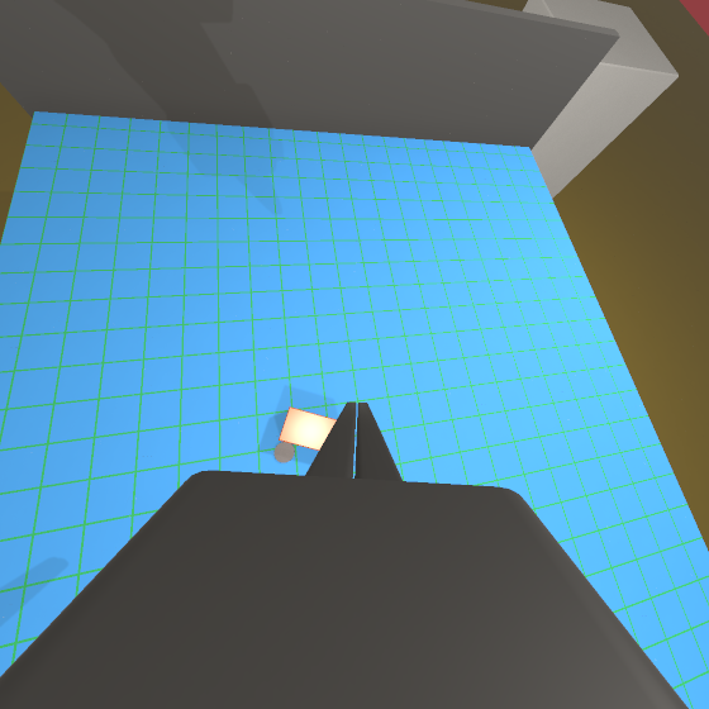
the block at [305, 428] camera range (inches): 12.6
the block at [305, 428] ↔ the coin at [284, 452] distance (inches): 1.9
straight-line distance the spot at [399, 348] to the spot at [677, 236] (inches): 96.2
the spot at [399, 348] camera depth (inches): 15.8
